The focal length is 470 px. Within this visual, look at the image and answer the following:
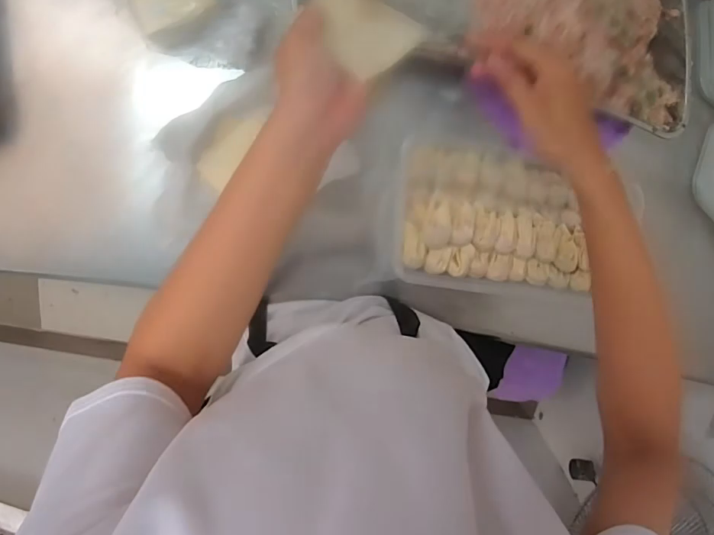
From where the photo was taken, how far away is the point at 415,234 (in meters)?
0.524

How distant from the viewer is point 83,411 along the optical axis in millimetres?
278

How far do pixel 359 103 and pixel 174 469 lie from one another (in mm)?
289

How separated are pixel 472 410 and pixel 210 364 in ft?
0.692

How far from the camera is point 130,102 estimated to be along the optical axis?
1.667ft

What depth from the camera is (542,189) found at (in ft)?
1.761

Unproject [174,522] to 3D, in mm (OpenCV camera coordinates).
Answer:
(-81, 117, 181)

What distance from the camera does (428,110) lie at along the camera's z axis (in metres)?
0.529

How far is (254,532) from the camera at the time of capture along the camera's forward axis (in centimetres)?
18.6

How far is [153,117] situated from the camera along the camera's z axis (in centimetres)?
50.9

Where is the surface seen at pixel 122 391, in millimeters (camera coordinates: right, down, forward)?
(-166, 86, 296)

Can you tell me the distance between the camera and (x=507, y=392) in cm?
128.3

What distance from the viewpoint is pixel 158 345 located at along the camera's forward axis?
1.077 ft

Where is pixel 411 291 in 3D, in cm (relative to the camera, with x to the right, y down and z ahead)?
(7.1, 2.9, 61.1)
